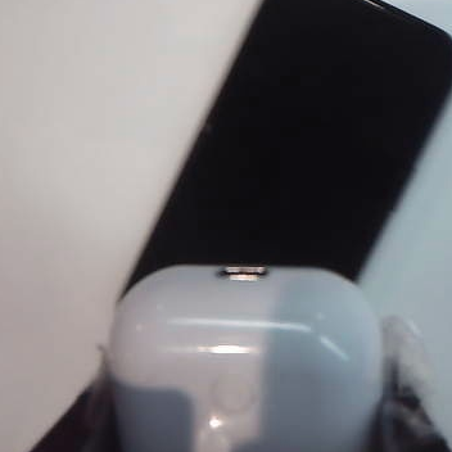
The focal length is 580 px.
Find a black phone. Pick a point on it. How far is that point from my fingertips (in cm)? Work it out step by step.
Where the fingertips would meet: at (253, 373), depth ≈ 9.6 cm
Black phone: at (333, 95), depth ≈ 21.6 cm
Forward = object depth - fingertip depth = 21.6 - 9.6 = 12.0 cm
Right of the fingertips ≈ 1.8 cm
Down from the fingertips ≈ -5.6 cm
Total distance = √(forward² + right² + down²) = √(12.0² + 1.8² + (-5.6)²) = 13.4 cm
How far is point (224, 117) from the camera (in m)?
0.228
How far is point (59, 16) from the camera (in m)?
0.265
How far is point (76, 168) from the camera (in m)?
0.257
